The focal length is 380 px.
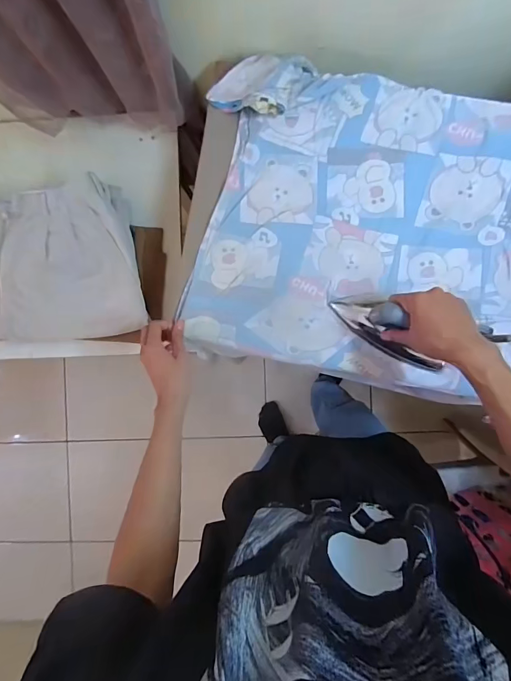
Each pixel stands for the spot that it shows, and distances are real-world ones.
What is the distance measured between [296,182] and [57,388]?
4.433 ft

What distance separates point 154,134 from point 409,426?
126.8 centimetres

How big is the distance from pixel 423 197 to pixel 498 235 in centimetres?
13.4

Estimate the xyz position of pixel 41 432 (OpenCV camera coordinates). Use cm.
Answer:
(-90.8, 39.1, 158.2)

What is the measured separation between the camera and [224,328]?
0.63 meters

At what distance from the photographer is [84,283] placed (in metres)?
0.69

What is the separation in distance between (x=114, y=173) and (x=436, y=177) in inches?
25.11

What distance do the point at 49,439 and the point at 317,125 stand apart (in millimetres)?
1561

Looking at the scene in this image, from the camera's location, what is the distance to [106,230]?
0.69 m

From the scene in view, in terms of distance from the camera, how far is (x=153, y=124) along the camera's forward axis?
29.68 inches

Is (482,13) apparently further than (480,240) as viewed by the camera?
Yes

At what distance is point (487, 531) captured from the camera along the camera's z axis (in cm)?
78.3

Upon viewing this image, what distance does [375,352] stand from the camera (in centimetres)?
61.0

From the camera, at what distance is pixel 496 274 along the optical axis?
0.62 m

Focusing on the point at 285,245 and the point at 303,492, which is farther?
the point at 285,245

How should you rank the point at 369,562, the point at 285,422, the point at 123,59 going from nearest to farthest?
the point at 369,562 → the point at 123,59 → the point at 285,422

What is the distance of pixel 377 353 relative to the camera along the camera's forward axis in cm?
60.9

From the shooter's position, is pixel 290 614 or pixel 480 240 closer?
pixel 290 614

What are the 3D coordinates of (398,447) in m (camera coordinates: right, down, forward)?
(0.223, 0.168, 0.592)

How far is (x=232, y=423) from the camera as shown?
1.47 meters

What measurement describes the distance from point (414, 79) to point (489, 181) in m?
0.43

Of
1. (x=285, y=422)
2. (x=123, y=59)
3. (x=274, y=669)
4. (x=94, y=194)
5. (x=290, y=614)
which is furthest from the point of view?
(x=285, y=422)

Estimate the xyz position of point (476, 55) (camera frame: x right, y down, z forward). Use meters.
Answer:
(0.450, -0.583, 0.793)
